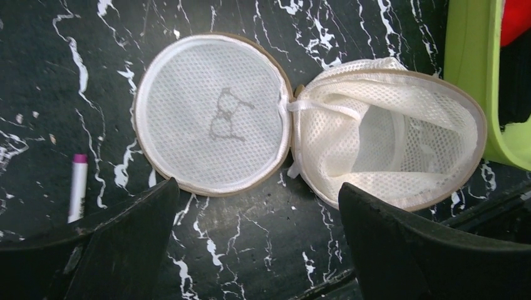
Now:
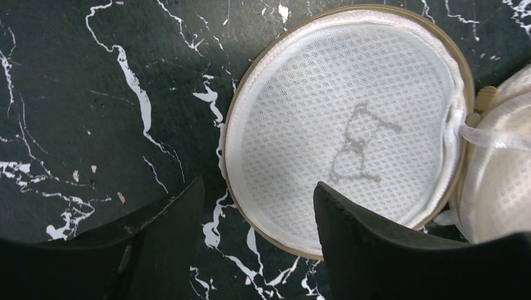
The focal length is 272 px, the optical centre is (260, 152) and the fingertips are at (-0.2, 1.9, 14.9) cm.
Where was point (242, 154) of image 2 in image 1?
[148, 113]
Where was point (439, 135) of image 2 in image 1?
[278, 112]
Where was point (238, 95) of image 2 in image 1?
[145, 74]
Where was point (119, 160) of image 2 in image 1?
[57, 110]
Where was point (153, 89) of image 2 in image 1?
[91, 66]
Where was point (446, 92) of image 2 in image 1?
[276, 85]
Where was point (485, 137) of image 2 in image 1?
[296, 104]
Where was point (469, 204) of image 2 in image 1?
[298, 150]
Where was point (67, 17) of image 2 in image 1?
[42, 18]
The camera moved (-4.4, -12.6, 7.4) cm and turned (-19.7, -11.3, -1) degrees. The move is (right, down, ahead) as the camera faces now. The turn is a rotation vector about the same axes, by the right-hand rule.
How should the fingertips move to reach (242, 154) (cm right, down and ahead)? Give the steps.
Match in image 1: (148, 113)
Lens distortion: small
Corrected for the turn = (148, 113) rotated by (19.7, 11.3, 1) degrees = (200, 12)
Shift in y = 12 − 154 = -142 px
Pixels from centre = 12 − 152 = -140 px
Depth = (focal length × move down − pixels from centre × move ahead) ÷ shift = (272 × (-12.6) − (-140) × 7.4) ÷ (-142) = (-3427.2 − (-1036)) ÷ (-142) = -2391.2 ÷ (-142) = 16.8 cm
Right of the camera = (x − centre x) × depth ÷ focal length = (242 − 260) × 16.8 ÷ 272 = -1.1 cm
Down from the camera = (y − centre y) × depth ÷ focal length = (154 − 152) × 16.8 ÷ 272 = 0.1 cm
From the fingertips = (right, down, depth) − fingertips = (-1.1, 0.1, 16.8) − (-0.2, 1.9, 14.9) = (-0.9, -1.8, 1.9) cm
Between the fingers? no
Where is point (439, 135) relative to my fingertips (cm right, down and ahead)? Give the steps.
Match in image 1: (278, 112)
Lens distortion: small
Corrected for the turn = (278, 112) rotated by (19.7, 11.3, 1) degrees = (341, 4)
Shift in y = 4 − 135 = -131 px
Pixels from centre = 4 − 152 = -148 px
Depth = (focal length × move down − pixels from centre × move ahead) ÷ shift = (272 × (-12.6) − (-148) × 7.4) ÷ (-131) = (-3427.2 − (-1095.2)) ÷ (-131) = -2332 ÷ (-131) = 17.8 cm
Right of the camera ≈ 11.9 cm
Down from the camera ≈ -1.2 cm
From the fingertips = (right, down, depth) − fingertips = (11.9, -1.2, 17.8) − (-0.2, 1.9, 14.9) = (12.1, -3.1, 2.9) cm
Between the fingers? no
